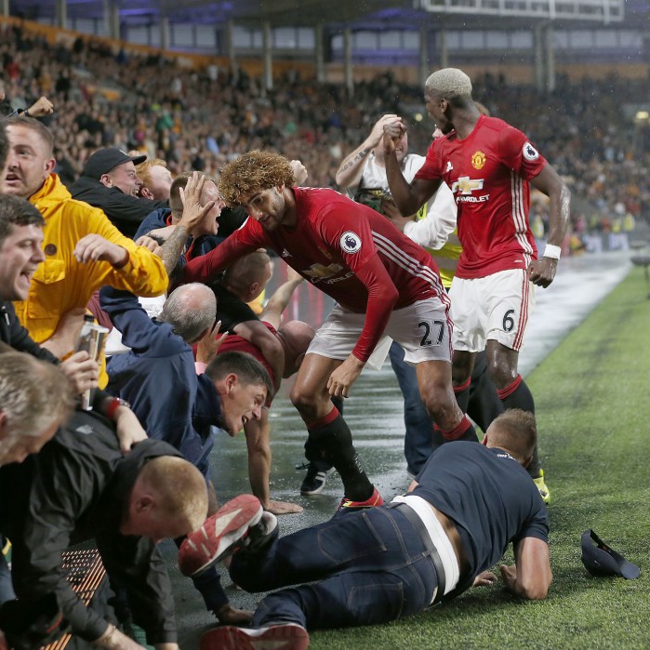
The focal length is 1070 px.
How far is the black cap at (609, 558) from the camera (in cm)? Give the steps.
Edges: (582, 534), (637, 578)
Real size ≈ 29.6 cm
Apparent size = √((637 − 582)² + (578 − 534)²) = 70 px
Distance = focal length × real size / apparent size = 1070 × 29.6 / 70 = 452.5 cm
